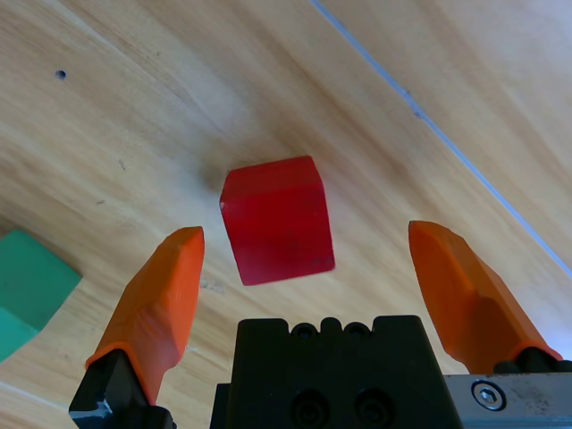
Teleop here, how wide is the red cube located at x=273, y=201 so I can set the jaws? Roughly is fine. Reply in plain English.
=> 39 mm, roughly.
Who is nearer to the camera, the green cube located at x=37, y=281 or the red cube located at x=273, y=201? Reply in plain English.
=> The red cube sits closer.
